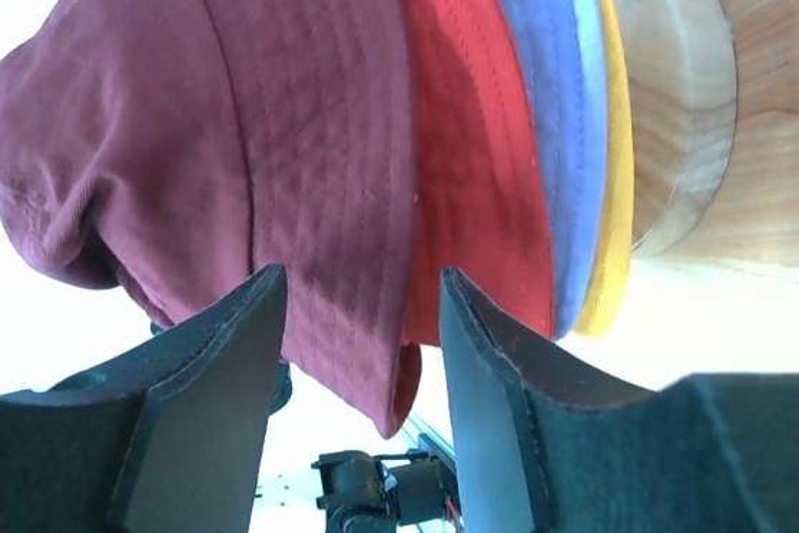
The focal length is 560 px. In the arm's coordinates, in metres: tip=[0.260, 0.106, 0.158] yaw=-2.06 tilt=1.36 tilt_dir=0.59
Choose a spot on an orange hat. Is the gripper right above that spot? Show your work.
Orange hat: at (483, 219)
Spot straight below the gripper: (545, 257)
Offset right in the image: about -0.011 m
Offset up in the image: about 0.009 m
Image right, in the arm's axes = (cos(yaw), sin(yaw)) = (cos(-2.06), sin(-2.06)) = (-0.470, -0.883)
Image up, in the arm's axes = (-sin(yaw), cos(yaw)) = (0.883, -0.470)
Move = offset right * image right + offset up * image up = -0.011 * (-0.470, -0.883) + 0.009 * (0.883, -0.470) = (0.013, 0.005) m
Target = tip + move = (0.260, 0.106) + (0.013, 0.005) = (0.273, 0.111) m
Length of the move = sqrt(0.013^2 + 0.005^2) = 0.014 m
Lined up (within 0.02 m)? 0.014 < 0.02, so yes
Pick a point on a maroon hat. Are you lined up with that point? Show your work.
Maroon hat: at (199, 123)
Spot straight below the gripper: (545, 257)
Offset right in the image: about -0.042 m
Offset up in the image: about 0.034 m
Image right, in the arm's axes = (cos(yaw), sin(yaw)) = (cos(-2.06), sin(-2.06)) = (-0.470, -0.883)
Image up, in the arm's axes = (-sin(yaw), cos(yaw)) = (0.883, -0.470)
Move = offset right * image right + offset up * image up = -0.042 * (-0.470, -0.883) + 0.034 * (0.883, -0.470) = (0.050, 0.021) m
Target = tip + move = (0.260, 0.106) + (0.050, 0.021) = (0.310, 0.127) m
Length of the move = sqrt(0.050^2 + 0.021^2) = 0.054 m
Lined up (within 0.02 m)? 0.054 >= 0.02, so no
